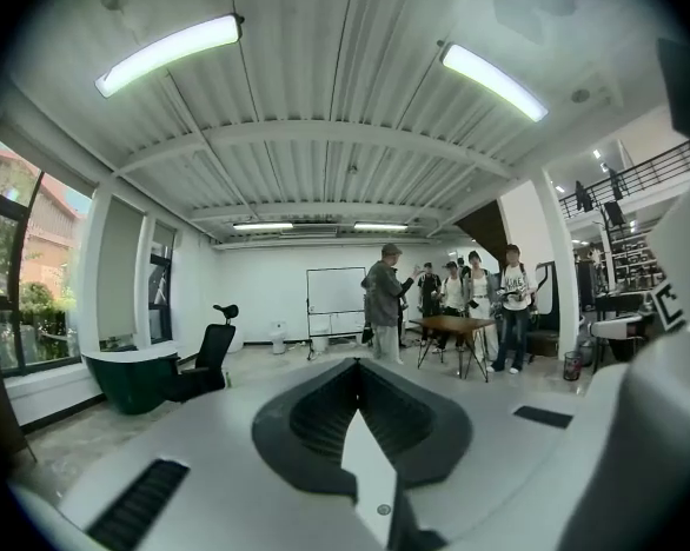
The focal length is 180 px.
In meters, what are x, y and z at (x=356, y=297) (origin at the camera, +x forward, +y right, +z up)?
(3.613, 0.227, -0.449)

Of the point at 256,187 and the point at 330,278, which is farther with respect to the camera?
the point at 330,278

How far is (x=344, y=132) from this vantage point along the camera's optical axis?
4.836 feet

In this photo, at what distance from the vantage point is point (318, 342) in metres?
3.694

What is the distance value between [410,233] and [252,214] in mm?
3996

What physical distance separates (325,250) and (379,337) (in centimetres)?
323.8

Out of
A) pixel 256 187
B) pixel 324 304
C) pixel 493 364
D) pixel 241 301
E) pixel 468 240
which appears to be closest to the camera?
pixel 493 364

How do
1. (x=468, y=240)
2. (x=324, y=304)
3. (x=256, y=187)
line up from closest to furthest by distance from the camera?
(x=256, y=187)
(x=324, y=304)
(x=468, y=240)

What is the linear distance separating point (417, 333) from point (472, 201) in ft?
11.205

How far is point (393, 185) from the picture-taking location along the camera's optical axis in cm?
270.8

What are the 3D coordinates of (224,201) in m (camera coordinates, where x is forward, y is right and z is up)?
(2.762, -2.209, 1.323)

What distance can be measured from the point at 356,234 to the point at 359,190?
6.393 ft

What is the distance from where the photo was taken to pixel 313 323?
13.323ft

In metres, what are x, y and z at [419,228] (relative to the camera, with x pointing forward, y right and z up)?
(4.526, 2.042, 1.277)

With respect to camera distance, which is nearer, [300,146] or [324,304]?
[300,146]

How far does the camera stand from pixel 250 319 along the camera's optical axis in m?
4.155

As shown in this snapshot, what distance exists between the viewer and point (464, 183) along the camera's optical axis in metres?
2.474

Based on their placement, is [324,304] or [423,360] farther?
[324,304]

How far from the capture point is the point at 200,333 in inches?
127.71

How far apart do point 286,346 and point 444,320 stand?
3505 mm

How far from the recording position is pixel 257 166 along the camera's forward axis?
6.636 ft

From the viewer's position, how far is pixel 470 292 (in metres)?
2.288

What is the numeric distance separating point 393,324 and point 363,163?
209.7 cm
